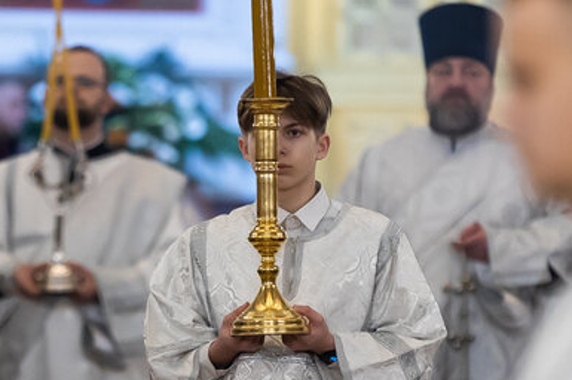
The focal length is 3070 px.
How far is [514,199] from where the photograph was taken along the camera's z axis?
9687mm

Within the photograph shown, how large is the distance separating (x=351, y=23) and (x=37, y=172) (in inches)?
428

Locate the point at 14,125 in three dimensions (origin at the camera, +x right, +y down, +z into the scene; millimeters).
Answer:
(-1637, -389, 18490)

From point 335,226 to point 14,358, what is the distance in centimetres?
376

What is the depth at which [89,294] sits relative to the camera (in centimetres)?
990

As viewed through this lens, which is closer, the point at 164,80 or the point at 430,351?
the point at 430,351

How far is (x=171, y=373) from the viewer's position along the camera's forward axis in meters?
6.24

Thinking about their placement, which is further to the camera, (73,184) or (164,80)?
(164,80)

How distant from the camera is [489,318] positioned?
9.65 meters

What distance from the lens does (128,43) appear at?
68.5 ft

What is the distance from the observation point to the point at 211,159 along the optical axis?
59.8ft

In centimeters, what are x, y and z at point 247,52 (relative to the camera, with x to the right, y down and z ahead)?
(-26, -92, 2063)

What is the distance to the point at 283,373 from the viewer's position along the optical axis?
6.24 m

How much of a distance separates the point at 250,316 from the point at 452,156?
13.6ft

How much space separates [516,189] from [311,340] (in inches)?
148

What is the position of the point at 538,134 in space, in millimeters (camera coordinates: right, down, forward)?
(224, -49, 2731)

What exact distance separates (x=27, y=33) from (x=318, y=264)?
14.5 m

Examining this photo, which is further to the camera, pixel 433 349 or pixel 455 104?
pixel 455 104

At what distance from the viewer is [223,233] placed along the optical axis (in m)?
6.50

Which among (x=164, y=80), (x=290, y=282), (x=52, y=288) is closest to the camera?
(x=290, y=282)

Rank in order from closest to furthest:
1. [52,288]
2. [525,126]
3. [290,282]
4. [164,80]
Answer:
[525,126] → [290,282] → [52,288] → [164,80]

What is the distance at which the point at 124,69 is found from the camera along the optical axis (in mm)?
18183

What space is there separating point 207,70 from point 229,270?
14.1 meters
